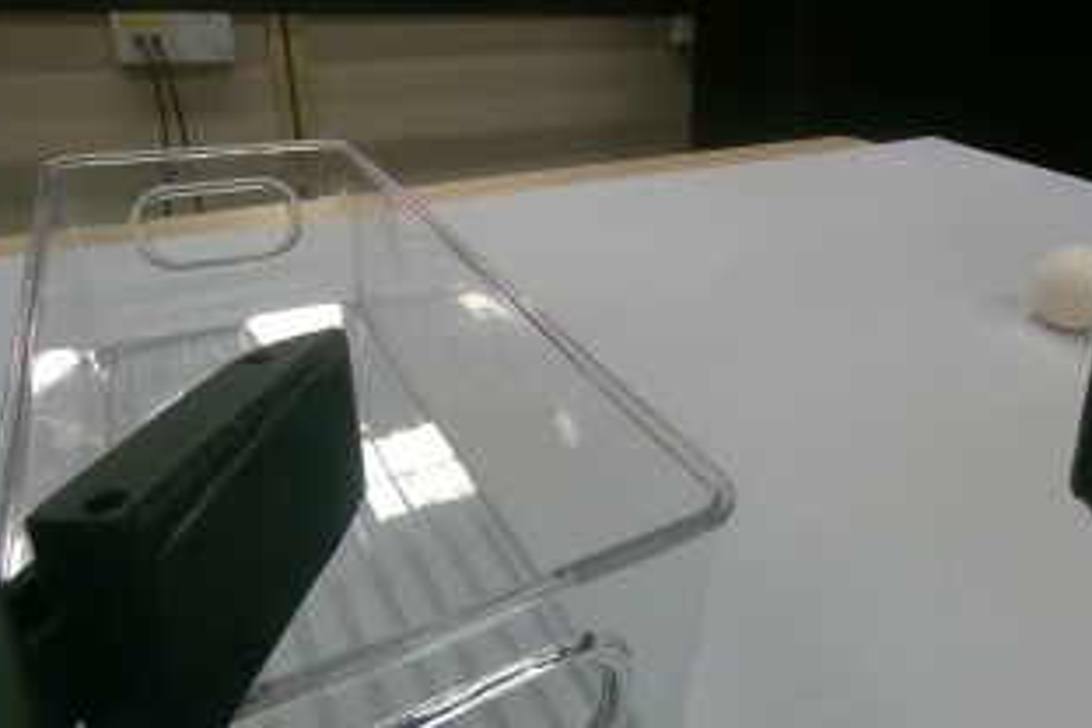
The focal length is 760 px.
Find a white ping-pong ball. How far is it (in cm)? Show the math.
Position in the image: (1079, 285)
Endpoints: (1079, 246), (1079, 330)
Apparent span = 330 - 246 = 84 px
True span: about 3.8 cm
Distance from the camera = focal length * true span / apparent span = 760 * 3.8 / 84 = 34.4 cm
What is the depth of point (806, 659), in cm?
18.7
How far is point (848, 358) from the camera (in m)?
0.32
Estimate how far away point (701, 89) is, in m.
1.48
